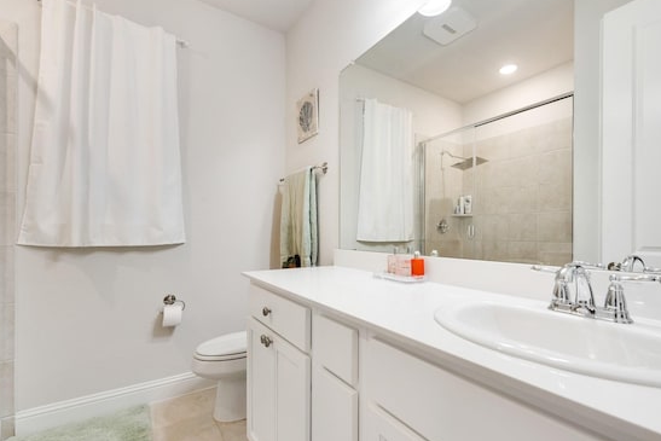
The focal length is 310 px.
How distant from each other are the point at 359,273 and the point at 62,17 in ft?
6.35

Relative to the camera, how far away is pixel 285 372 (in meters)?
0.99

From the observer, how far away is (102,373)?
5.59 feet

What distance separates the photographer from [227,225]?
2085 millimetres

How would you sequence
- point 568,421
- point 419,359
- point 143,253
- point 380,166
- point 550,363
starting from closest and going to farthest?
point 568,421 → point 550,363 → point 419,359 → point 380,166 → point 143,253

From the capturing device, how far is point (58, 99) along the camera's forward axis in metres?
1.61

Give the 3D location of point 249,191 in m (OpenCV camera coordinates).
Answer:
(-0.55, -0.20, 2.17)

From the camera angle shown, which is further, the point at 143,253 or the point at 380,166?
the point at 143,253

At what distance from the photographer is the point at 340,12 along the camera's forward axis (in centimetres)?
175

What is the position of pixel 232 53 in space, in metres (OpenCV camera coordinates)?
(-0.65, -1.11, 2.13)

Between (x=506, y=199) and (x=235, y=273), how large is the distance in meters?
1.71

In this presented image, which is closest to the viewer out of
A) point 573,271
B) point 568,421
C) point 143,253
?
point 568,421

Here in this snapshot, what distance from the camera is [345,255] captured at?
1653 mm

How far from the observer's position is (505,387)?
41cm

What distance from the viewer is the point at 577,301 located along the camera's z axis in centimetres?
67

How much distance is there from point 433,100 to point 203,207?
1.50 meters

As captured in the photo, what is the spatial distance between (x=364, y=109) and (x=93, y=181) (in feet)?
4.70

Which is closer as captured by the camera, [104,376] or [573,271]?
[573,271]

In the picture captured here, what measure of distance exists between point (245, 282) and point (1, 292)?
1.14 m

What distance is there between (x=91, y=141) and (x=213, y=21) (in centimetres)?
109

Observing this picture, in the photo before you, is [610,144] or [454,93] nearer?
[610,144]

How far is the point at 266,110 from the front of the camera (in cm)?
224

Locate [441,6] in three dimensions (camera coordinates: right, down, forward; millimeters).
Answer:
(427, -811, 1170)
